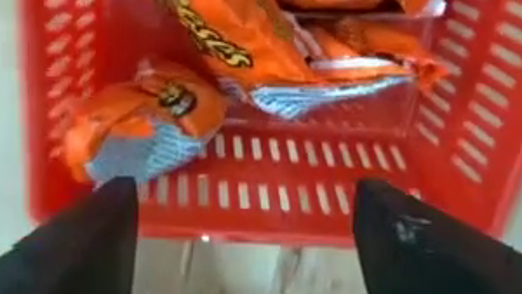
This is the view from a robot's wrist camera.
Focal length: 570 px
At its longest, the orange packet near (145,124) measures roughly 5 cm.
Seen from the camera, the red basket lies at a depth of 19 cm.
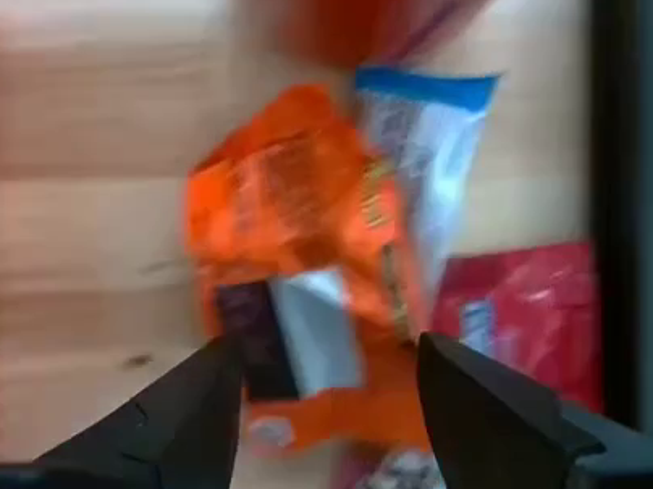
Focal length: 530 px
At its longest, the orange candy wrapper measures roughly 8 cm.
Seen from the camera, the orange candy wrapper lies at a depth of 12 cm.
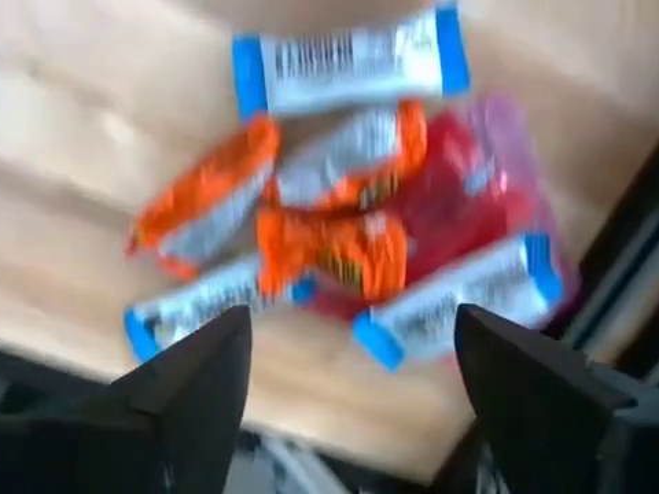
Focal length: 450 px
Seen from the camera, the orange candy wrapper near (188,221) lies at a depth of 19 cm.
